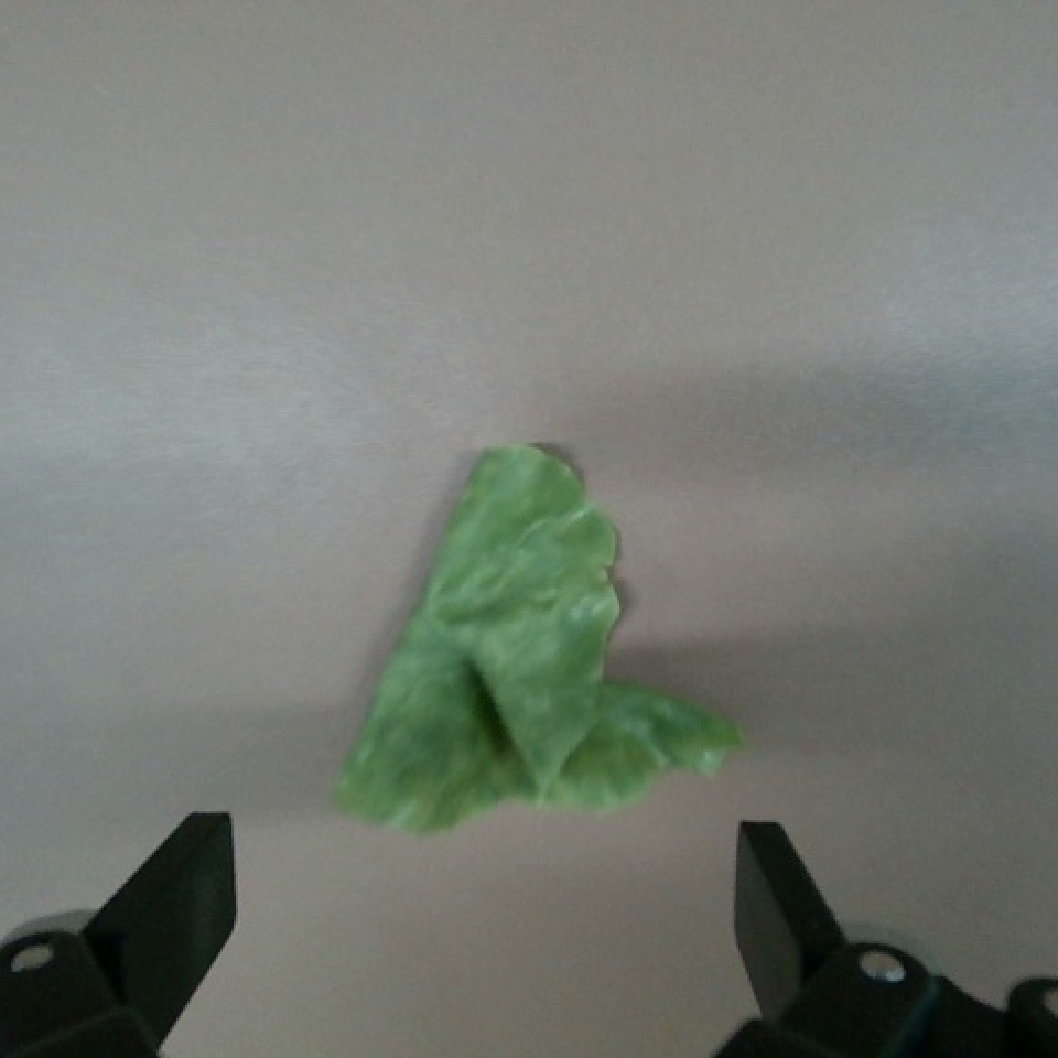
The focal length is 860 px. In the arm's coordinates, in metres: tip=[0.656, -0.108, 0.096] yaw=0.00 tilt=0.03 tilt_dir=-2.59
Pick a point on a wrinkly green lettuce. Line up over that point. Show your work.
Wrinkly green lettuce: at (516, 662)
Spot straight below the gripper: (510, 735)
Gap right in the picture ≈ 0.002 m
Gap up in the picture ≈ 0.020 m
Picture right, in the arm's axes = (cos(yaw), sin(yaw)) = (cos(0.00), sin(0.00)) = (1.000, 0.000)
Picture up, in the arm's axes = (-sin(yaw), cos(yaw)) = (0.000, 1.000)
Move = gap right * picture right + gap up * picture up = 0.002 * (1.000, 0.000) + 0.020 * (0.000, 1.000) = (0.002, 0.020) m
Target = tip + move = (0.656, -0.108) + (0.002, 0.020) = (0.658, -0.088) m
Length of the move = sqrt(0.002^2 + 0.020^2) = 0.02010 m
Lined up already (within 0.02 m)? 0.02010 >= 0.02, so no
